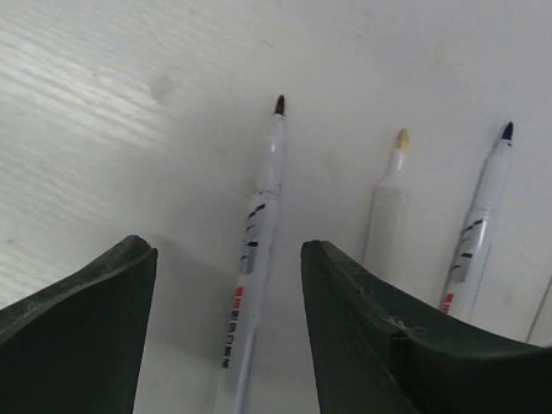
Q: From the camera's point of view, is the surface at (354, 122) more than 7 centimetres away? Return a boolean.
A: True
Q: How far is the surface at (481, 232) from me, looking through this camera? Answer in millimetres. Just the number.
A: 185
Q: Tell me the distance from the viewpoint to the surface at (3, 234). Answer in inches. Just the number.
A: 6.1
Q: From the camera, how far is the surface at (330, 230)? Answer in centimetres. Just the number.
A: 17.9
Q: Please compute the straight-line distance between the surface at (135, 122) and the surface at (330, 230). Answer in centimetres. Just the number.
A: 7.9
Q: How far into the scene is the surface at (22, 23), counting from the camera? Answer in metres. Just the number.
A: 0.150
